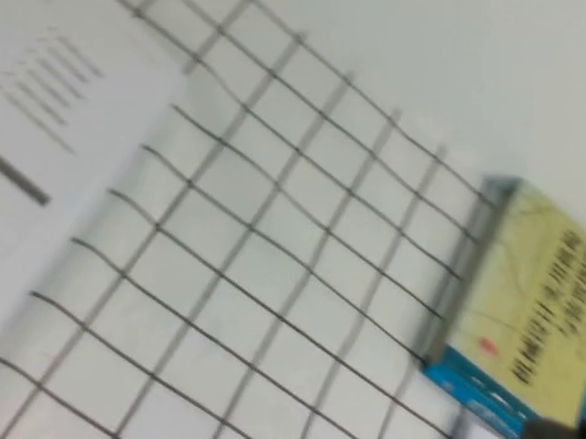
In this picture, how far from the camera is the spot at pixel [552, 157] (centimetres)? About 56.9 centimetres
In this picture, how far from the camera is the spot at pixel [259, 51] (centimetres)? About 54.8 centimetres
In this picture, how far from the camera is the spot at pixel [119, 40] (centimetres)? About 48.2 centimetres
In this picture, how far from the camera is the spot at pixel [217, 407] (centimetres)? About 42.5 centimetres
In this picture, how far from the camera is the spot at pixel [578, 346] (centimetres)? About 55.7 centimetres
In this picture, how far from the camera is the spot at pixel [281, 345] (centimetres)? About 46.2 centimetres
